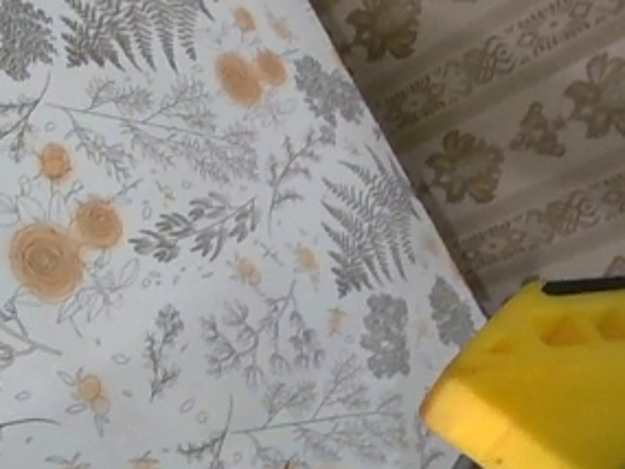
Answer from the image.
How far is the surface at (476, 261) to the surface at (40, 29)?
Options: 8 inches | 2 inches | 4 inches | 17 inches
17 inches
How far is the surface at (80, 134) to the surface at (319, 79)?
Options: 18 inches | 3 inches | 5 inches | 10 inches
10 inches
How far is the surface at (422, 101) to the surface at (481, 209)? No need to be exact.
4 inches
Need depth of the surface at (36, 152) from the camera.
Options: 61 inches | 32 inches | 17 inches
17 inches
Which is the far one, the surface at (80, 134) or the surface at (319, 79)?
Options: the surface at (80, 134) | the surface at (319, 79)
the surface at (319, 79)
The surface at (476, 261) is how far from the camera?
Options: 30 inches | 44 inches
30 inches
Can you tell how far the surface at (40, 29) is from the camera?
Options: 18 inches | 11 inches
18 inches
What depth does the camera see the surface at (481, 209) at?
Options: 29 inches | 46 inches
29 inches
